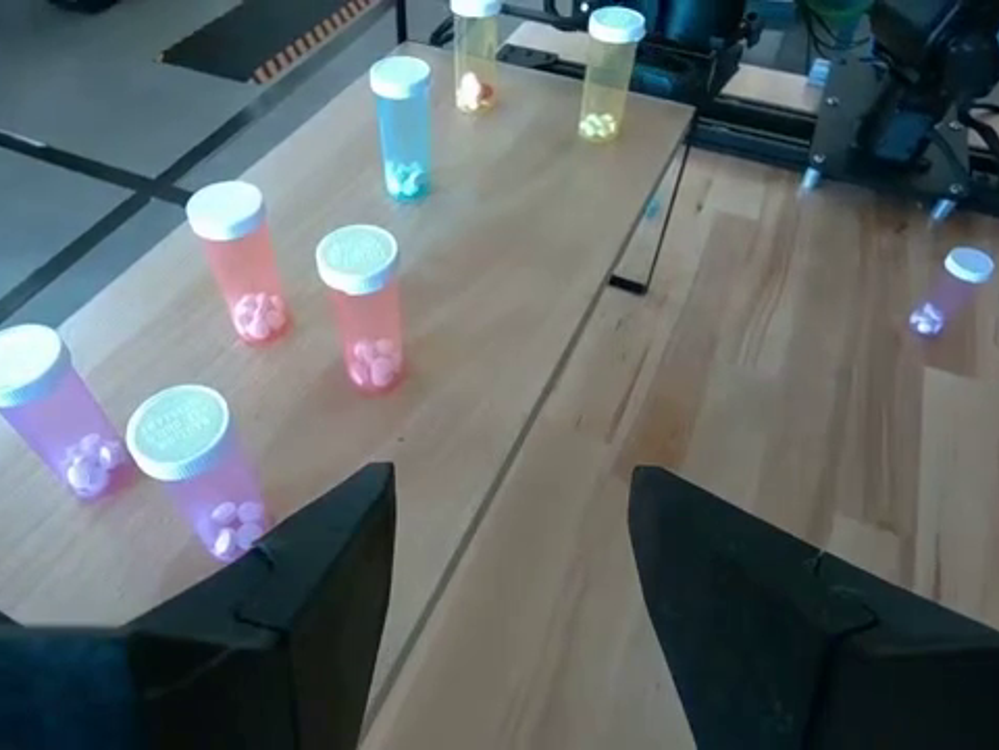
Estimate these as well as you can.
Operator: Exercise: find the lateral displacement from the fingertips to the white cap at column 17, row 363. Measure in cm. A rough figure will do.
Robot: 14 cm to the left
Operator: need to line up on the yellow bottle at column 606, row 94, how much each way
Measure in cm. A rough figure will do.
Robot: 6 cm to the right; 8 cm up
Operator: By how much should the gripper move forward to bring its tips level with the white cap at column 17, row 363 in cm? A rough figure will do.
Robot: Roughly 8 cm
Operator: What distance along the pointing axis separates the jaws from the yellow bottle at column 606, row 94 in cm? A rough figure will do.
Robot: Roughly 28 cm
